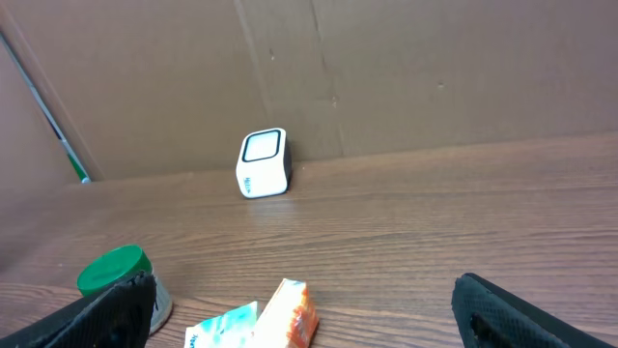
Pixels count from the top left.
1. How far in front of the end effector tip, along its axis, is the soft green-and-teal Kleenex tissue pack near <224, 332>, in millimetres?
124 millimetres
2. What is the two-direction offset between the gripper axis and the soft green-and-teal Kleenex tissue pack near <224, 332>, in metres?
0.074 metres left / 0.176 metres down
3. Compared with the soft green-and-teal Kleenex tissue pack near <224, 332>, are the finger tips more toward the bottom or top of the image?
top
